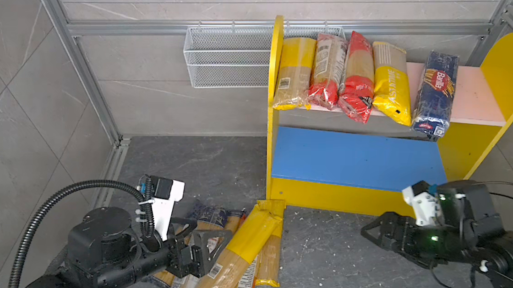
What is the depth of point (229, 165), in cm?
114.9
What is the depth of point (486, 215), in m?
0.481
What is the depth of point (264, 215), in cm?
93.7
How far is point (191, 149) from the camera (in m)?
1.192
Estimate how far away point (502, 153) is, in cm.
95.0
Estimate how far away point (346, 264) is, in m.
0.919
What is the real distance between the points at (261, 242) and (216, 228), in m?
0.136
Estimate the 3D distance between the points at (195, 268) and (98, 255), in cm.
14.5
